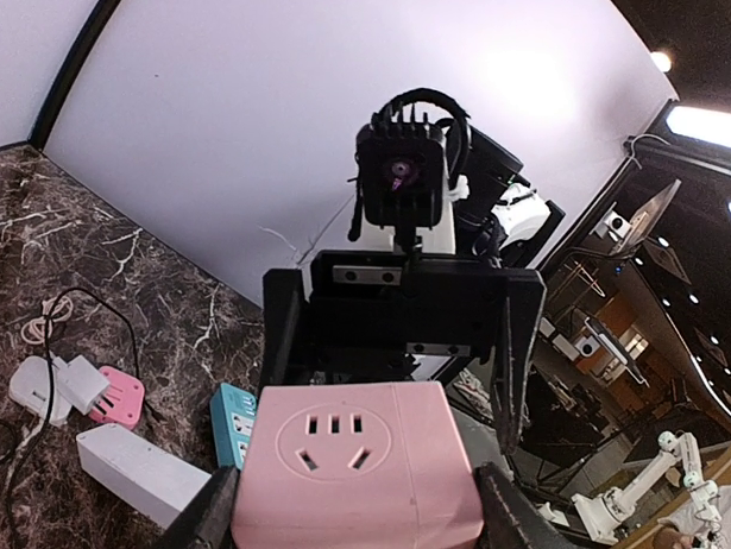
Can you tell how far point [25, 446] is from the camera?
a) 16.0 inches
b) 9.6 inches
c) 44.5 inches
d) 26.7 inches
b
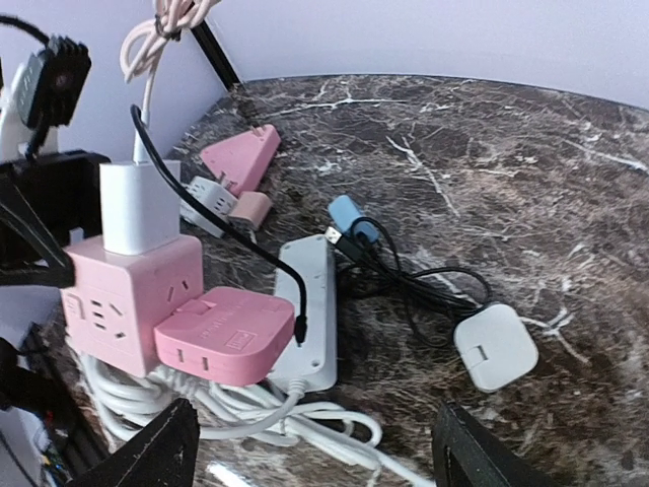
Can you tell how far point [76, 383] is from the camera?
a) 15.6 inches
b) 28.3 inches
c) 8.6 inches
a
